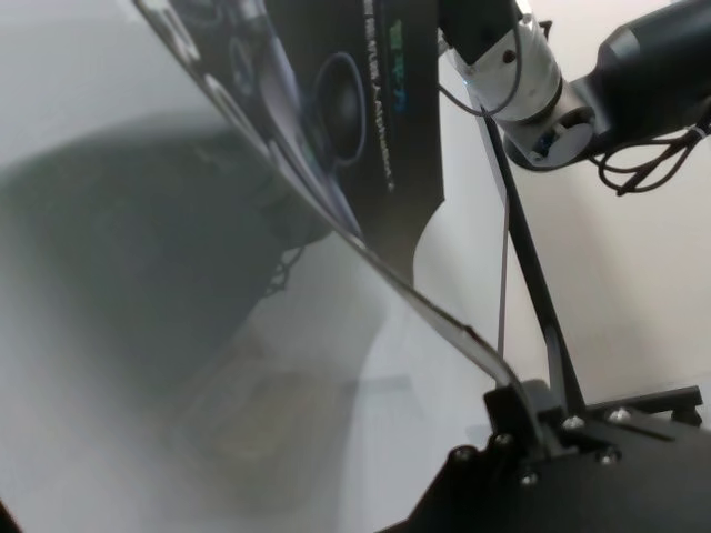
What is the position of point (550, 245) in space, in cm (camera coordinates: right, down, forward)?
(43.2, -7.7, 154.5)

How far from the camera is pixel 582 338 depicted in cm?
163.5

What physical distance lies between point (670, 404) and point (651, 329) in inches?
7.52

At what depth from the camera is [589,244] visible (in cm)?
153.8

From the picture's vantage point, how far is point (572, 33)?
140.3cm

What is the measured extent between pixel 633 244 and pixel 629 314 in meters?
0.178

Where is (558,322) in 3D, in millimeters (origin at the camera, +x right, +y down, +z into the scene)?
(458, 102, 1576)

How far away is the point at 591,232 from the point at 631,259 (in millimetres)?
115

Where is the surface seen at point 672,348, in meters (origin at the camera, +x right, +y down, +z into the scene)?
(0.743, 0.166, 1.619)

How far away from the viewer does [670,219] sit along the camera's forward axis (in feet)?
4.908

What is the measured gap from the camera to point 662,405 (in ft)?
4.953

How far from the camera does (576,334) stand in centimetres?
163.2

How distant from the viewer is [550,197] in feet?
4.935

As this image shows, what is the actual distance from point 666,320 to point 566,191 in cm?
40.5

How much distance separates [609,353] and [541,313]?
0.242 m

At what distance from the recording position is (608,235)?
1.526m

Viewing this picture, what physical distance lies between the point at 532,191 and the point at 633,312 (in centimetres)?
39.1

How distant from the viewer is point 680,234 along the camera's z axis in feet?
4.943
